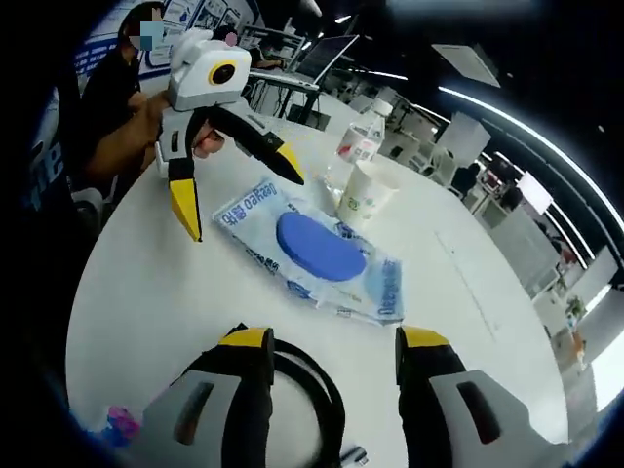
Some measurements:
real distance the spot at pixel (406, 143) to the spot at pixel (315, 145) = 181.2 in.
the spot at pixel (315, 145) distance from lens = 19.7 in.
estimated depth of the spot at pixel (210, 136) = 7.1 in.
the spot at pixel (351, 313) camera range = 7.2 in.
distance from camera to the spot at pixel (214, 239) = 7.3 in.
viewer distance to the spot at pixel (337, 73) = 163.4 in.
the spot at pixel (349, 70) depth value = 160.1 in.
